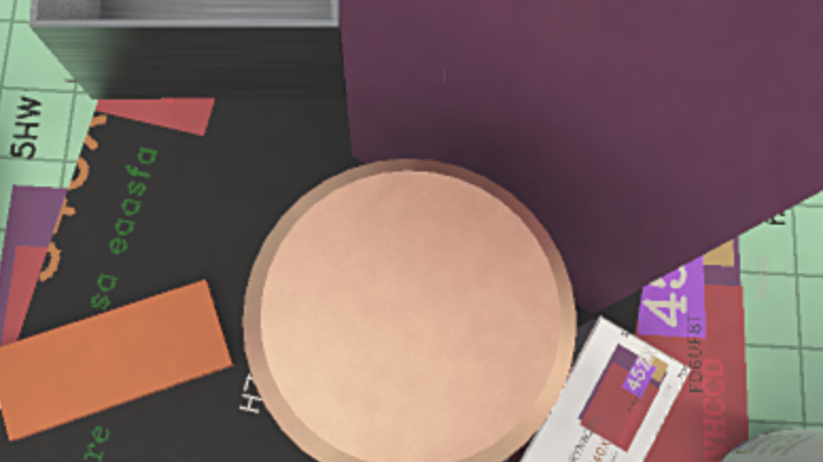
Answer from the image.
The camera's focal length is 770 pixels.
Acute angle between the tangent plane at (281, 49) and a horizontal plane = 90 deg
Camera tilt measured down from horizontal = 75 deg
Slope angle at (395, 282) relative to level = 0 deg
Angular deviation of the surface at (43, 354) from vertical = 90 deg
